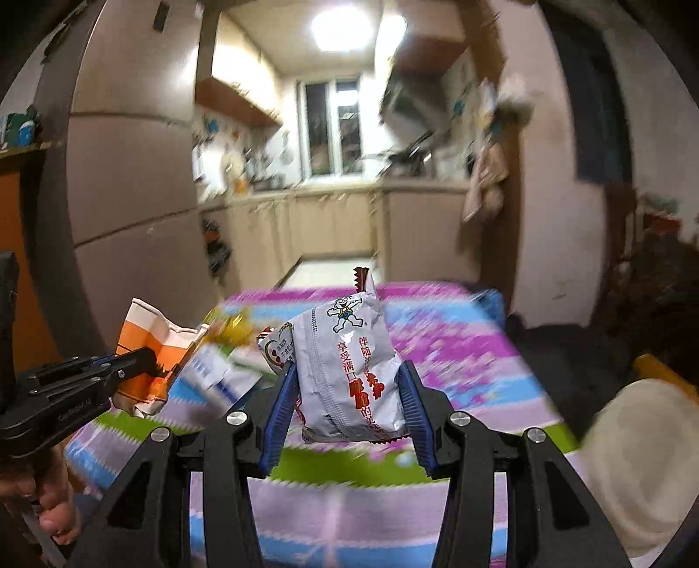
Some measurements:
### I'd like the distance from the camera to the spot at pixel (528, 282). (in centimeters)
105.2 cm

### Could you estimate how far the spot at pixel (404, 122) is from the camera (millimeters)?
2028 mm

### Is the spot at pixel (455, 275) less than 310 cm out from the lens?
yes

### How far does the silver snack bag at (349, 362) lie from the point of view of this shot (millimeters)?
108 mm

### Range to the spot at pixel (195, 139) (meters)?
1.565 m

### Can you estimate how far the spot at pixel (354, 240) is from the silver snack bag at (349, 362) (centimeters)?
281.6 cm

